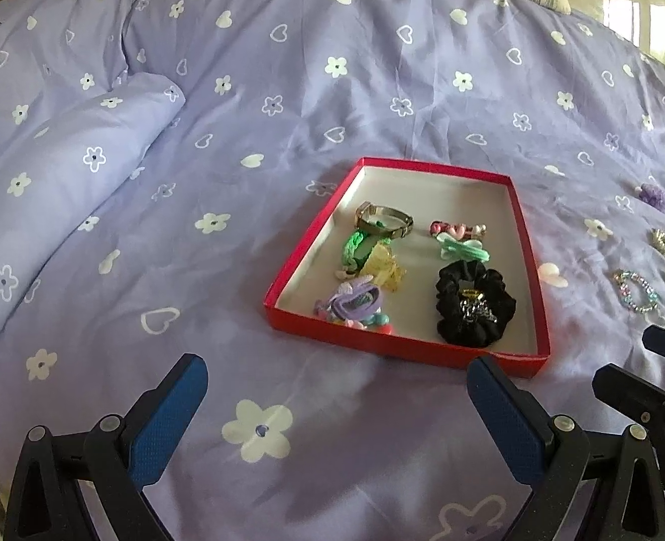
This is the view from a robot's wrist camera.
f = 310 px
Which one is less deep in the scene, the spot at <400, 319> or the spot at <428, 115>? The closer one is the spot at <400, 319>.
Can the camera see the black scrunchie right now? yes
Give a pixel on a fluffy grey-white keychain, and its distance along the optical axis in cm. I can't see the fluffy grey-white keychain here.
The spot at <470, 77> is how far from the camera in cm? I'd estimate 46.5cm.
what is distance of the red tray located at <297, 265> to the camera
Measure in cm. I'd say 27.2cm.
